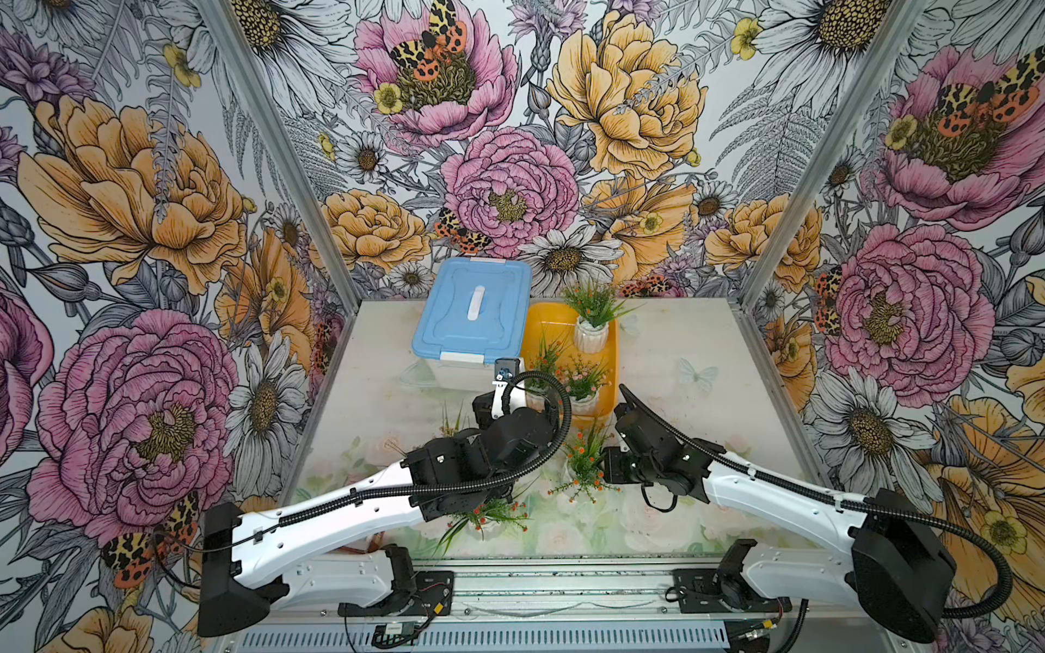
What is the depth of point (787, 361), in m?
1.098
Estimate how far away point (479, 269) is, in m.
1.072
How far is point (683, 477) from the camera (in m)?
0.601
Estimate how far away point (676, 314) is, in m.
1.235
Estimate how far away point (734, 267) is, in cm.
119.8
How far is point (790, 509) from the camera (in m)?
0.492
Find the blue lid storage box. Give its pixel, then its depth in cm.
(474, 311), 96.8 cm
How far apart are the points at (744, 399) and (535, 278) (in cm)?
64.6
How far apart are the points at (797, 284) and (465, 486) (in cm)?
100.8
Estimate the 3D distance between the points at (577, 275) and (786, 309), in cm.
57.1
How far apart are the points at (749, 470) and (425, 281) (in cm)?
98.4
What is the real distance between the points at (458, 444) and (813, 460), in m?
0.896
